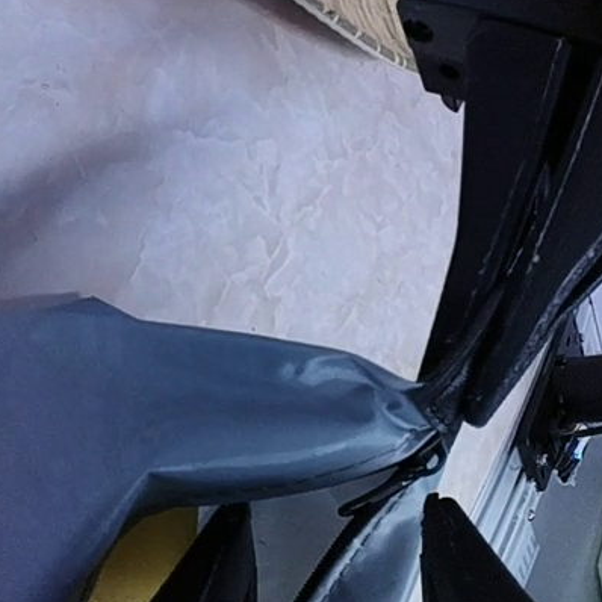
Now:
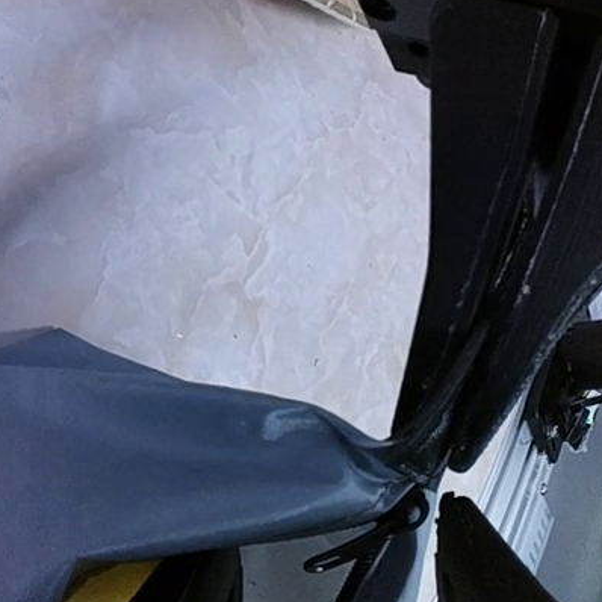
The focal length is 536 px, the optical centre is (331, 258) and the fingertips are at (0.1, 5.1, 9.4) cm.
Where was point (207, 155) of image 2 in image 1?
[239, 162]
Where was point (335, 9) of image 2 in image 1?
[362, 40]
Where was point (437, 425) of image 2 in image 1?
[459, 374]
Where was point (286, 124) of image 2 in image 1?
[310, 143]
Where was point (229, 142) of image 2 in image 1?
[258, 153]
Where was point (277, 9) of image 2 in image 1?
[307, 37]
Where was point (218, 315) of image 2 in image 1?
[239, 308]
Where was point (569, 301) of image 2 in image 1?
[571, 271]
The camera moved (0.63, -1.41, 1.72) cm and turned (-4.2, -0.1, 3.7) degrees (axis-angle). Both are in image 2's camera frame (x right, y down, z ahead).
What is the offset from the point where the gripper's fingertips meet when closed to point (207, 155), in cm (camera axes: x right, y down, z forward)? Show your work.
In image 1: (239, 162)
Lens distortion: small
Corrected for the turn = (239, 162) rotated by (4.2, 0.1, -3.7) degrees = (231, 127)
Disparity in y = 127 - 155 = -28 px
Pixels from centre = 127 - 258 = -131 px
Depth = (focal length * move down - pixels from centre * move ahead) / disparity = (536 * (-1.41) - (-131) * 1.72) / (-28) = (-755.76 - (-225.32)) / (-28) = -530.44 / (-28) = 18.9 cm
Right of the camera: about -4.5 cm
Down from the camera: about -3.8 cm
From the fingertips = (right, down, depth) - fingertips = (-4.5, -3.8, 18.9) - (0.1, 5.1, 9.4) = (-4.6, -8.9, 9.5) cm
Would closing now pinch that exact spot? no
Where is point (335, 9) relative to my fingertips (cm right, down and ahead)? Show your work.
In image 1: (362, 40)
Lens distortion: too large to triangulate
Depth: about 21.6 cm
Right of the camera: about 0.2 cm
Down from the camera: about -10.8 cm
From the fingertips = (right, down, depth) - fingertips = (0.2, -10.8, 21.6) - (0.1, 5.1, 9.4) = (0.1, -15.9, 12.2) cm
Would closing now pinch that exact spot? no
